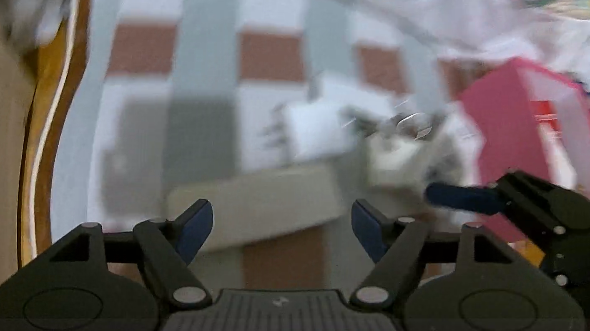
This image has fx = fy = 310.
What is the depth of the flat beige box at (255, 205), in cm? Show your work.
Actual span ≈ 5.5 cm
Edges: (249, 173), (262, 239)
Span in the image = √((262 − 249)² + (239 − 173)²) = 67 px
Depth = focal length × actual span ÷ span in the image = 310 × 5.5 ÷ 67 = 25.4 cm
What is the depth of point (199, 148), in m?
0.264
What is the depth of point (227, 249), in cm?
23.8
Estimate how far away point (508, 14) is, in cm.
33.3
